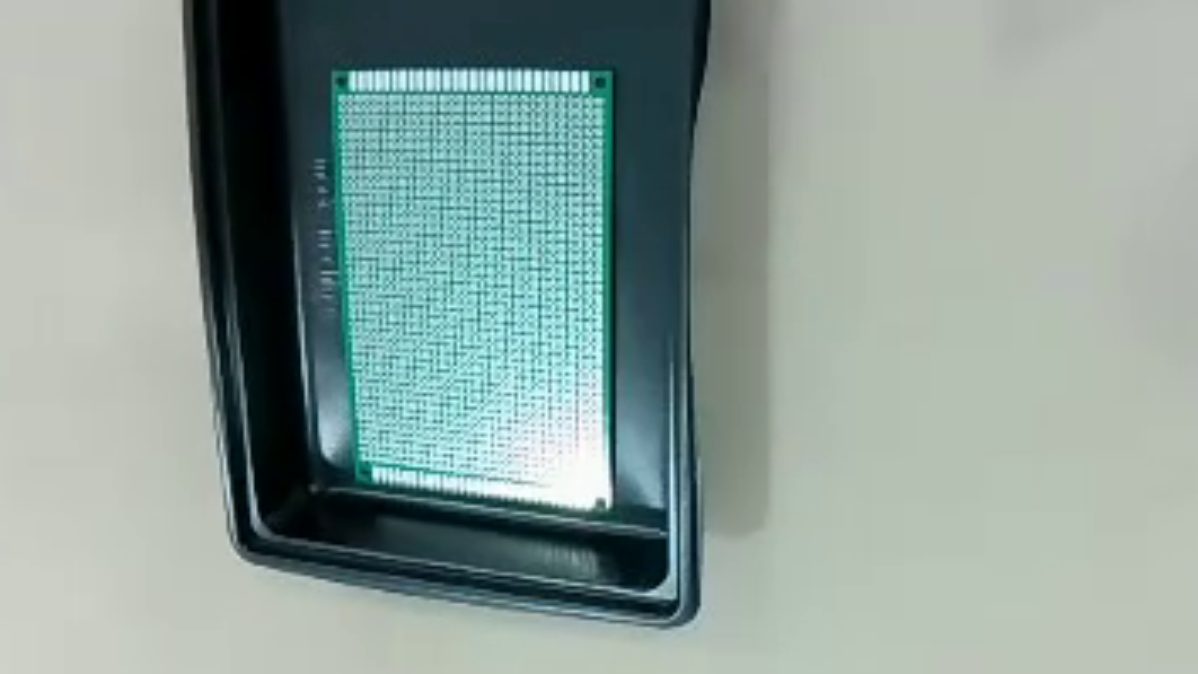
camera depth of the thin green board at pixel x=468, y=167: 30.8 centimeters
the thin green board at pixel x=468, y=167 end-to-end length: 12.0 centimeters
